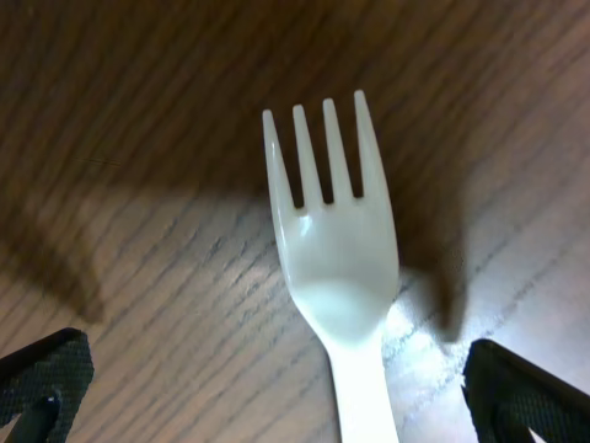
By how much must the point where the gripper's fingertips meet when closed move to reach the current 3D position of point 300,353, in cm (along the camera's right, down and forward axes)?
(0.7, 0.0, 1.1)

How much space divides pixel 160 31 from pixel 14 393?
71mm

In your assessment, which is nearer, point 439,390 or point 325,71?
point 325,71

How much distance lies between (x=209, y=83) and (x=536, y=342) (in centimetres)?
10.1

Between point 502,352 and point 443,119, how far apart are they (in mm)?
50

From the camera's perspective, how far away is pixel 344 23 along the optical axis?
7.4 cm

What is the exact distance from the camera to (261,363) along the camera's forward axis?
4.22 inches

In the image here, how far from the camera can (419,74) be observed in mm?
78

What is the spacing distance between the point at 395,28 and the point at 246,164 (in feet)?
0.127

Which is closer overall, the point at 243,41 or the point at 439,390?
the point at 243,41

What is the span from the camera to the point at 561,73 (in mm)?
78

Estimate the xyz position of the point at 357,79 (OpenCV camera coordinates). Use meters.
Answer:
(0.012, -0.028, 0.078)

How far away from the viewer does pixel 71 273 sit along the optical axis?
0.314 feet

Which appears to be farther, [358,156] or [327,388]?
[327,388]

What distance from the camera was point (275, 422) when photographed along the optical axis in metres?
0.117

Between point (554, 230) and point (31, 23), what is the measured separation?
11.7 centimetres

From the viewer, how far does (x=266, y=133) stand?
0.082m

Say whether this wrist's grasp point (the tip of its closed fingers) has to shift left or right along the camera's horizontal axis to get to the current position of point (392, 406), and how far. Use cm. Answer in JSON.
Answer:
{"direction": "right", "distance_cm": 3.3}

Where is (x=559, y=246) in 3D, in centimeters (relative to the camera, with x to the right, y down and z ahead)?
(6.0, 0.6, 9.3)

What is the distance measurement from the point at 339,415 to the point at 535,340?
0.054m

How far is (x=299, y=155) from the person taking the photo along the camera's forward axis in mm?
83

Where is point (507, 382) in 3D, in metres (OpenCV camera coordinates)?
(0.042, 0.032, 0.081)

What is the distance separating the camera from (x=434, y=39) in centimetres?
7.5

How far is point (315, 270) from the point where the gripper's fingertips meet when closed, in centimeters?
2.6

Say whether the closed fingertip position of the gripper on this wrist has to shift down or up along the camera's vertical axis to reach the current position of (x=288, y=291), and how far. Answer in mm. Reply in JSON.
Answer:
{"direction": "up", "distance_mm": 17}
